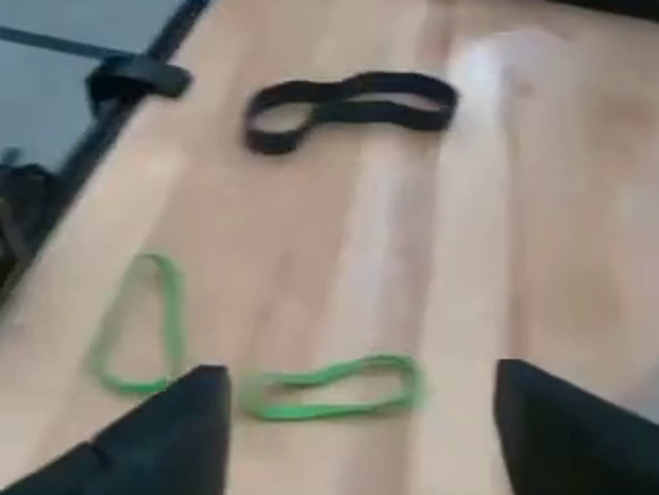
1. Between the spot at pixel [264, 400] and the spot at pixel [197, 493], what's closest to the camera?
the spot at pixel [197, 493]
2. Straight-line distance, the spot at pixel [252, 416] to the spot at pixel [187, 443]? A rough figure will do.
about 0.19 m
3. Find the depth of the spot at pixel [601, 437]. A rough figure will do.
about 0.07 m
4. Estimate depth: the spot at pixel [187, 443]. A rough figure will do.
about 0.08 m
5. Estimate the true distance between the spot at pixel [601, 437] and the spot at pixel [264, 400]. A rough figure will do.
about 0.20 m
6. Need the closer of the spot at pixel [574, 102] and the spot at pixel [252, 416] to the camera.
the spot at pixel [252, 416]
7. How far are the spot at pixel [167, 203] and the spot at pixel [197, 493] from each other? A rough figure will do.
about 0.27 m
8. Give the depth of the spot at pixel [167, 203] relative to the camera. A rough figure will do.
about 0.34 m
